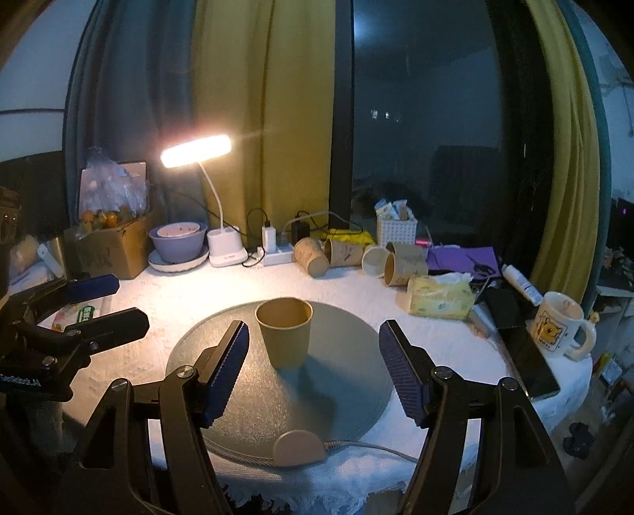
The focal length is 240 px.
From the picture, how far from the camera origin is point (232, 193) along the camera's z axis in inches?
23.21

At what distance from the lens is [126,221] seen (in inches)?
18.84

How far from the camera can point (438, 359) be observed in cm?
29.6

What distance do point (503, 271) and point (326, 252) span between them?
0.453 metres

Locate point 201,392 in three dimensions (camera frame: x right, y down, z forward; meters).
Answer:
(-0.038, 0.045, 0.067)

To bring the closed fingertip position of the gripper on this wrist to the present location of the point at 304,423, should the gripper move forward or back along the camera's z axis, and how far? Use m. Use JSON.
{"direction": "forward", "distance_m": 0.087}

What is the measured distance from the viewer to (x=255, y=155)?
578 millimetres

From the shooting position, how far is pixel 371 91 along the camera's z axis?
590 millimetres

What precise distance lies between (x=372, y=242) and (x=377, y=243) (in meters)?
0.023

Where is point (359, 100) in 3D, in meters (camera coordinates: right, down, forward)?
(0.132, -0.464, 0.594)

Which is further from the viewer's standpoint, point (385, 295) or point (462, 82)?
point (462, 82)

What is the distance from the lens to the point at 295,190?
24.42 inches

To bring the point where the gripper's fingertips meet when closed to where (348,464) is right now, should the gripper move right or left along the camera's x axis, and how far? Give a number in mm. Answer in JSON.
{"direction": "right", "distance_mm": 32}

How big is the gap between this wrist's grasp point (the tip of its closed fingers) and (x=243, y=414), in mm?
182

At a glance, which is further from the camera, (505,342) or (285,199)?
(285,199)

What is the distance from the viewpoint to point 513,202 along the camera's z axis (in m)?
0.799

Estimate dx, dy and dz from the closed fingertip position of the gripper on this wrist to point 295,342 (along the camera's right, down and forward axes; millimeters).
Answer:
(-23, 59, 138)

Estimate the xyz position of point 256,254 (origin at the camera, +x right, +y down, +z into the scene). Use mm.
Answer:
(-154, -12, 644)

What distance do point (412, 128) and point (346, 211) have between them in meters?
0.363

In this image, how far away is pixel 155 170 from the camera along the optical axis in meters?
0.580

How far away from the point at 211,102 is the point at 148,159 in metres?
0.275

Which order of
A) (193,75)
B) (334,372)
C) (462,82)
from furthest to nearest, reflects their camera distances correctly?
(462,82)
(193,75)
(334,372)

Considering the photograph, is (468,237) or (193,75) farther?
(468,237)

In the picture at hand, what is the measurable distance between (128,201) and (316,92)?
1.835 feet

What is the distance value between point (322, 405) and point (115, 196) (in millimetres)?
673

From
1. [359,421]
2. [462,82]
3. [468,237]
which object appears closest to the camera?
[359,421]

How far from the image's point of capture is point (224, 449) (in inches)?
6.97
